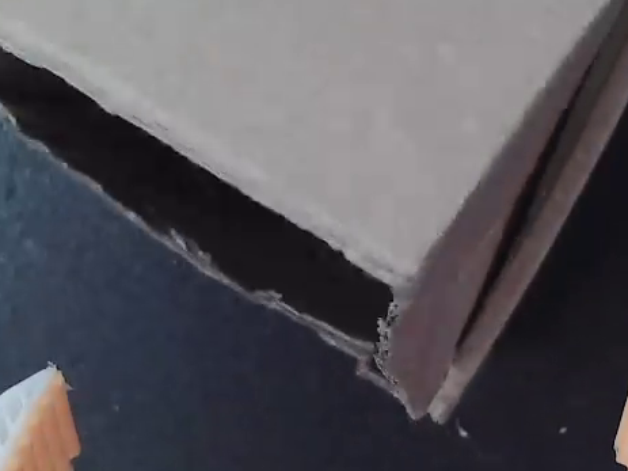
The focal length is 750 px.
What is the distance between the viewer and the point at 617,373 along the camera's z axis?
232mm

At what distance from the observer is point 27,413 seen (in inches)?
4.45

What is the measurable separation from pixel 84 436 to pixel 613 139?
0.821 ft

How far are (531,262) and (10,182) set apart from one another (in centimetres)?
25.0

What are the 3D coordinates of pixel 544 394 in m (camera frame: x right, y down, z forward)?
(0.079, 0.054, 0.242)

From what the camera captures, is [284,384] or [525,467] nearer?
[525,467]

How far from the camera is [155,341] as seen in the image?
29.4cm

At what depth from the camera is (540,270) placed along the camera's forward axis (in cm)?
24.0

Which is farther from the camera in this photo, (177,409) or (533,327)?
(177,409)

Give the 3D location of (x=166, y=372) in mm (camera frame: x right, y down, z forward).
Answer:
(-60, 55, 293)

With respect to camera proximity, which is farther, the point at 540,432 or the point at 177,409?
the point at 177,409

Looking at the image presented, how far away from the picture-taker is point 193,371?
11.34 inches

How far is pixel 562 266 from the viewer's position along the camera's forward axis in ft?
0.778

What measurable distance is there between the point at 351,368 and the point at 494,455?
6.0 centimetres

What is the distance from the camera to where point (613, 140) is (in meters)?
0.228

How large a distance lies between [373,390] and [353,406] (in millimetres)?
10

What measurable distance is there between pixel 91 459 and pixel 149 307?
0.266 ft

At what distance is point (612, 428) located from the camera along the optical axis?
0.766 feet

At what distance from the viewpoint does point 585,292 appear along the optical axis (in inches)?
9.25

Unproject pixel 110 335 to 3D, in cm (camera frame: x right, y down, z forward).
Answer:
(-8.6, 4.1, 30.2)

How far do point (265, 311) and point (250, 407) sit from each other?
0.126 ft
